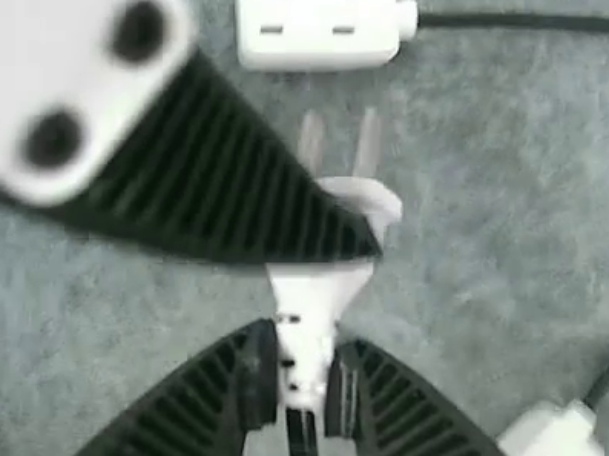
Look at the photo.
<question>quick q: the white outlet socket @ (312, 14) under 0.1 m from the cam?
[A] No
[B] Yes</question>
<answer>A</answer>
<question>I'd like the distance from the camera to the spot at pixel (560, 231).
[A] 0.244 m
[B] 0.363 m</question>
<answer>A</answer>
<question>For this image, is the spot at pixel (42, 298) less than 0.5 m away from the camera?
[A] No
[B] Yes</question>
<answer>B</answer>
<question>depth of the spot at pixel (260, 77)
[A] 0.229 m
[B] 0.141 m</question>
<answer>A</answer>
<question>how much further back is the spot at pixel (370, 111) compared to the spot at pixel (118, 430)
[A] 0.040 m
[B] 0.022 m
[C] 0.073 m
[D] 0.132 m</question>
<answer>D</answer>
